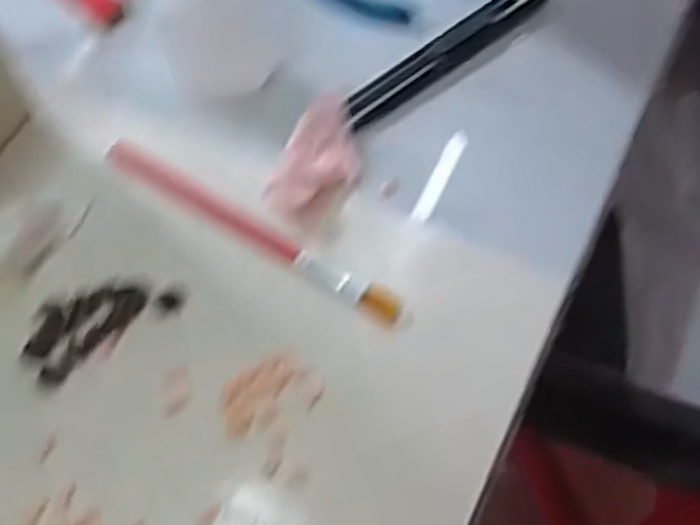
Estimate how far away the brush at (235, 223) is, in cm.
34.3
